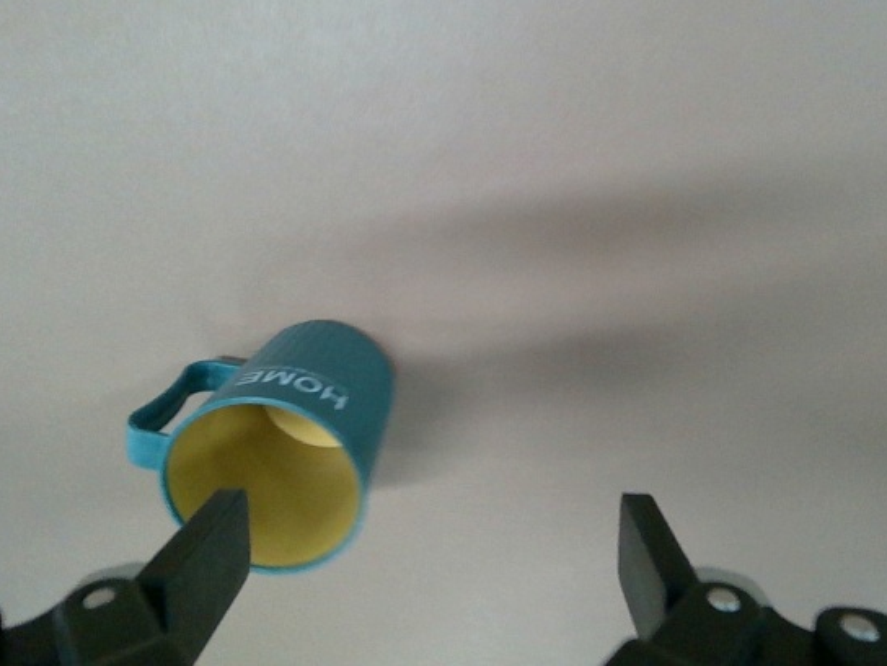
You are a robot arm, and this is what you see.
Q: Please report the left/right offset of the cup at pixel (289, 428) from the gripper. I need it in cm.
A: That's 8.8 cm to the left.
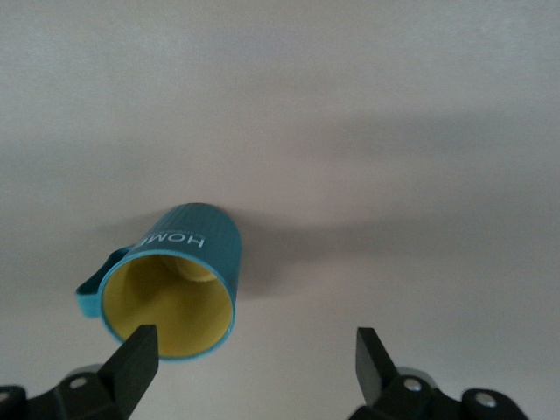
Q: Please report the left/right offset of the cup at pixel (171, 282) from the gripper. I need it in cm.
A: That's 8.3 cm to the left.
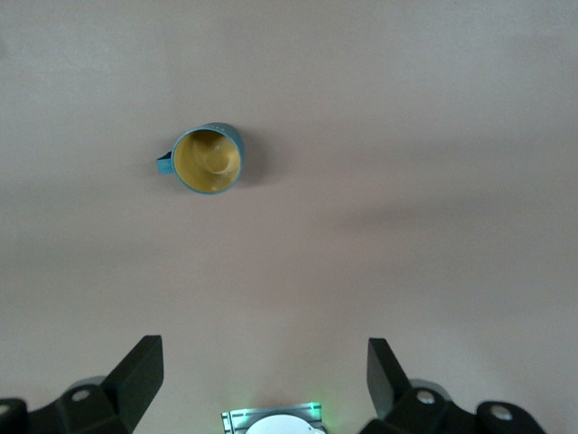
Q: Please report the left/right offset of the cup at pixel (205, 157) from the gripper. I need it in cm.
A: That's 11.0 cm to the left.
